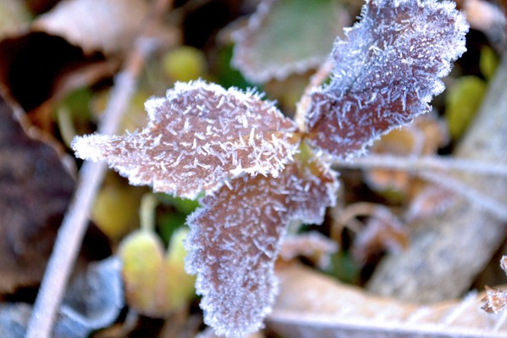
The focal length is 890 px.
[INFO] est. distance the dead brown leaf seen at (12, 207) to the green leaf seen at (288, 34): 50mm.
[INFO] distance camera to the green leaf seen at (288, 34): 143mm.
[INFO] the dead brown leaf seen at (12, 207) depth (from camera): 129mm.
